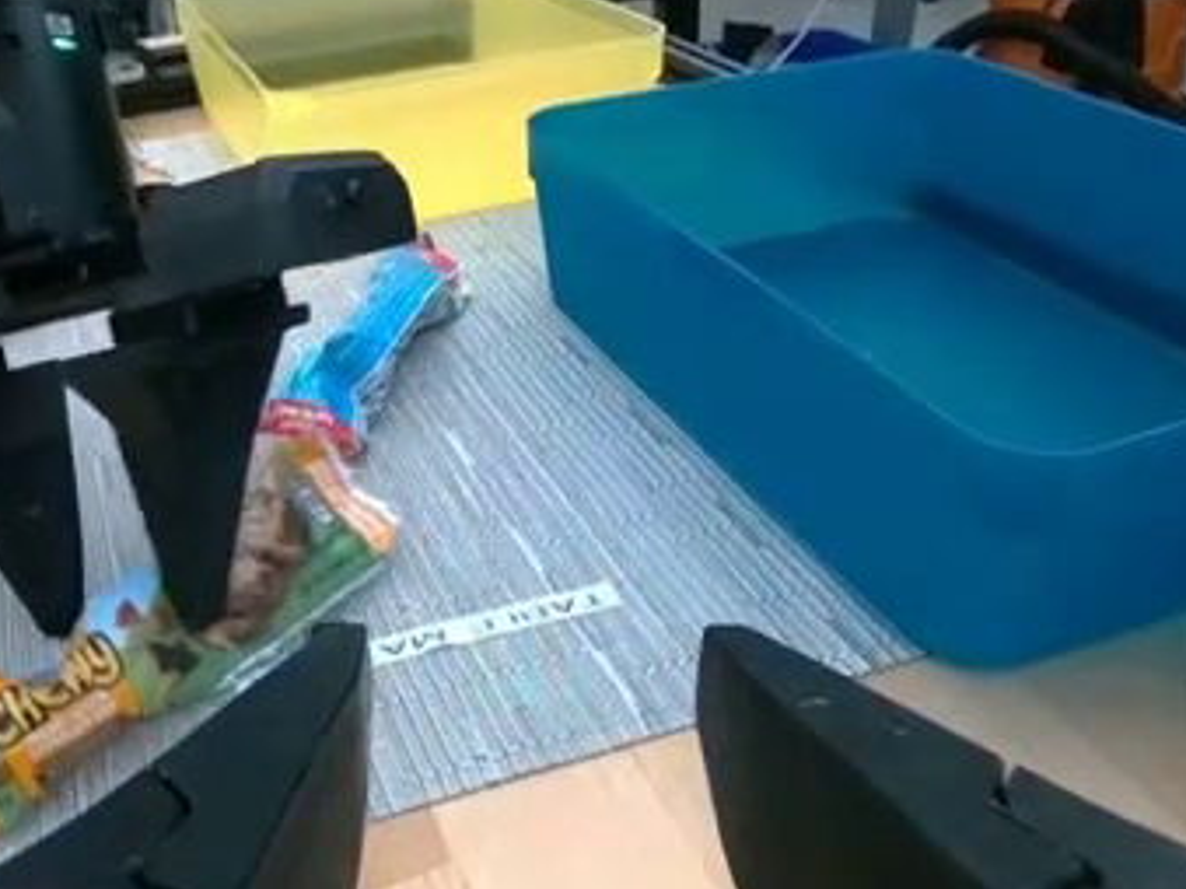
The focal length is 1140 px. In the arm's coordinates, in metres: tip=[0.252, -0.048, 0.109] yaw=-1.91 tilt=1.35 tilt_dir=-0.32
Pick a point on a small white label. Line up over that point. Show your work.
Small white label: at (558, 607)
Where the gripper would land: below the image
Gap right in the image ≈ 0.013 m
Gap up in the image ≈ 0.152 m
Image right, in the arm's axes = (cos(yaw), sin(yaw)) = (cos(-1.91), sin(-1.91)) = (-0.333, -0.943)
Image up, in the arm's axes = (-sin(yaw), cos(yaw)) = (0.943, -0.333)
Move = gap right * image right + gap up * image up = 0.013 * (-0.333, -0.943) + 0.152 * (0.943, -0.333) = (0.139, -0.063) m
Target = tip + move = (0.252, -0.048) + (0.139, -0.063) = (0.391, -0.111) m
Distance to move = sqrt(0.139^2 + (-0.063)^2) = 0.153 m
Lined up already (within 0.02 m)? 0.153 >= 0.02, so no
